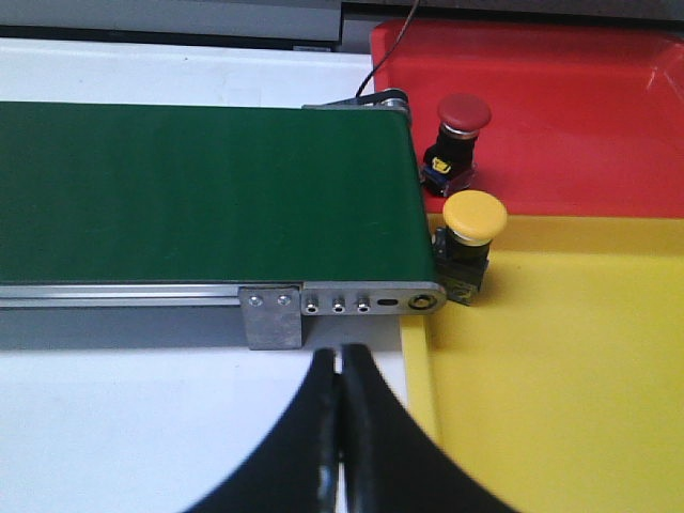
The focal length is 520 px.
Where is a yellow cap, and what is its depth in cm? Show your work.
Position in the image: (476, 216)
Edge pixels: (455, 195), (495, 235)
Size in the image = sqrt((495 - 455)**2 + (235 - 195)**2) = 57 px
Real size ~ 3.5 cm
Depth = focal length * real size / size in the image = 520 * 3.5 / 57 = 31.9 cm
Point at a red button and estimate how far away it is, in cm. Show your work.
Position in the image: (464, 112)
Edge pixels: (438, 112), (491, 112)
Size in the image = 491 - 438 = 53 px
Real size ~ 3.7 cm
Depth = focal length * real size / size in the image = 520 * 3.7 / 53 = 36.3 cm
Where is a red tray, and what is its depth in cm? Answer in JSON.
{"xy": [583, 139], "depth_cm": 48.3}
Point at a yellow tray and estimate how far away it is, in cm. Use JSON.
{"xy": [547, 385], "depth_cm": 32.8}
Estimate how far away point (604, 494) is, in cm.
29.0
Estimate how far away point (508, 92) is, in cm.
52.1
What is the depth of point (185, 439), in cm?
29.9
